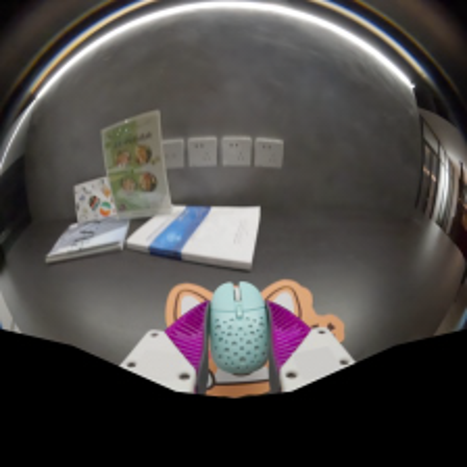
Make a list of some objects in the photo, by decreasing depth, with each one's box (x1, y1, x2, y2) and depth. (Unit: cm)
white wall socket: [254, 138, 284, 169], 52.2 cm
white patterned card: [75, 177, 117, 223], 51.9 cm
white wall socket: [221, 136, 252, 167], 51.7 cm
white wall socket: [188, 138, 217, 167], 51.3 cm
white wall socket: [163, 140, 186, 169], 50.4 cm
orange cartoon mouse pad: [165, 279, 344, 398], 28.6 cm

